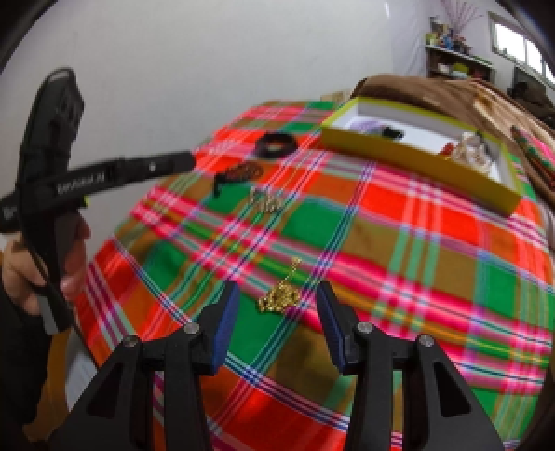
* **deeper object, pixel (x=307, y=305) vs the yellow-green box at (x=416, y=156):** The yellow-green box at (x=416, y=156).
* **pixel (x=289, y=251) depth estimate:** 18 centimetres.
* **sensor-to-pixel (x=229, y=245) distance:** 20 centimetres.
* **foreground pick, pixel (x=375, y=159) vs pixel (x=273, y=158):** Pixel (x=375, y=159).
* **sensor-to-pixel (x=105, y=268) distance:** 22 centimetres.
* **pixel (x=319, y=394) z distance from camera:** 10 centimetres.
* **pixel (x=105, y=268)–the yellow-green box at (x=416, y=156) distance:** 41 centimetres.
